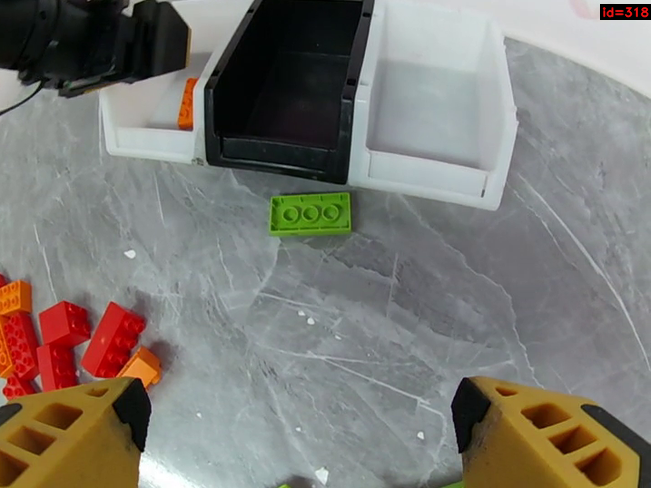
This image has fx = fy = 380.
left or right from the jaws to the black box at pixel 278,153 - Left.
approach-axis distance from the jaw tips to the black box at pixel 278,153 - 22.8 cm.
